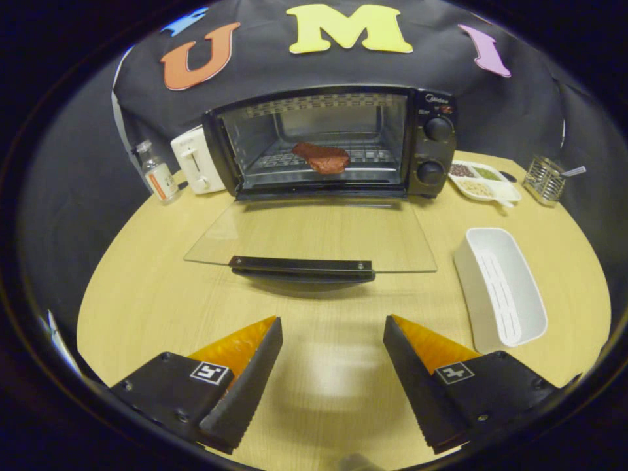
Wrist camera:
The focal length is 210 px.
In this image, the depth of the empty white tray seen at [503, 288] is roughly 156 mm.
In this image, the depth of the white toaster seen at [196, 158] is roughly 335 mm.
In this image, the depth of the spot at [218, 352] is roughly 88 mm.
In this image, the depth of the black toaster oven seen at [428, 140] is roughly 213 mm.
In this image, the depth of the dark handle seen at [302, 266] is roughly 188 mm.
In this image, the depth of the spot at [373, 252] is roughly 238 mm.
